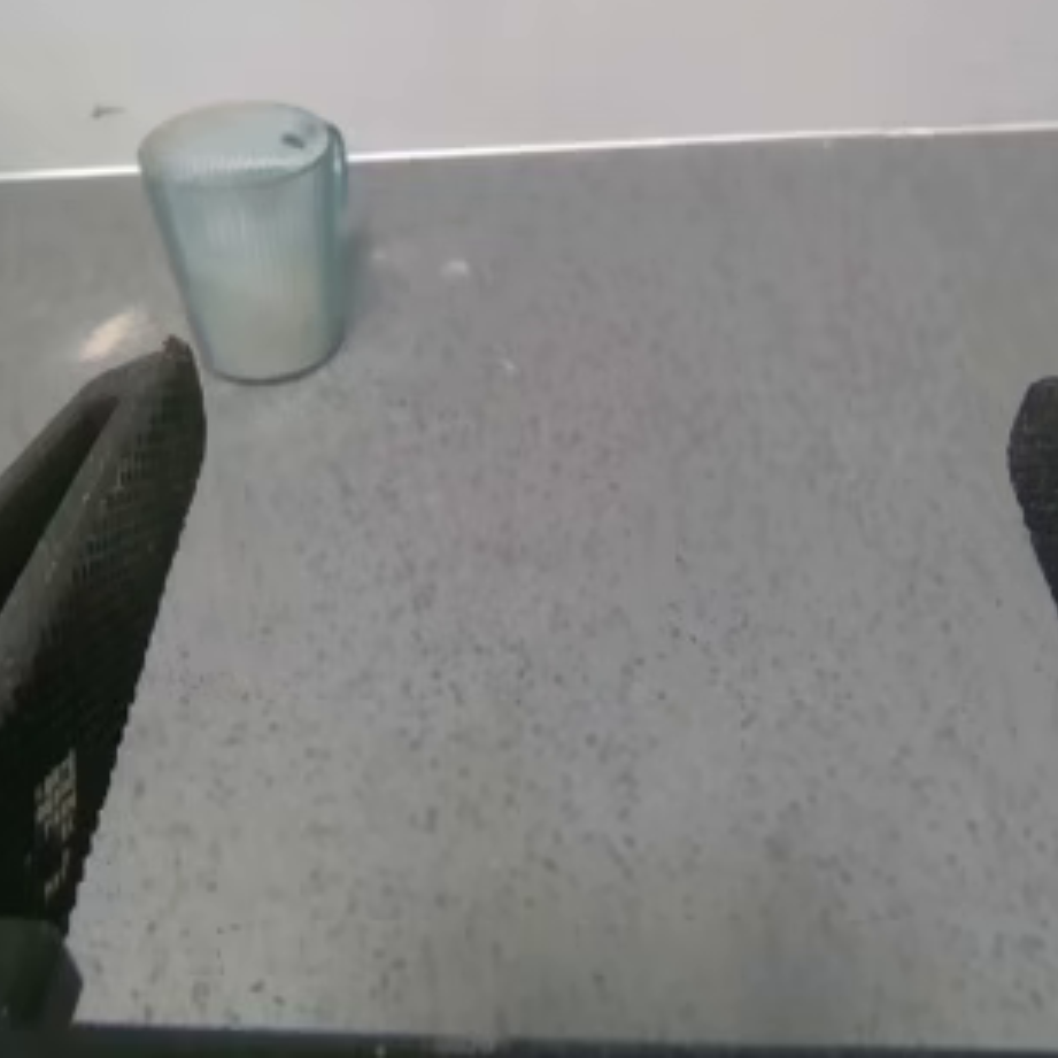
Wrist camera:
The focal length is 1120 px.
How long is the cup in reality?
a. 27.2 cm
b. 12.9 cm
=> b. 12.9 cm
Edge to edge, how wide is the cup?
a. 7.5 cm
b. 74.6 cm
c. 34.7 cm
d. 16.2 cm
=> a. 7.5 cm
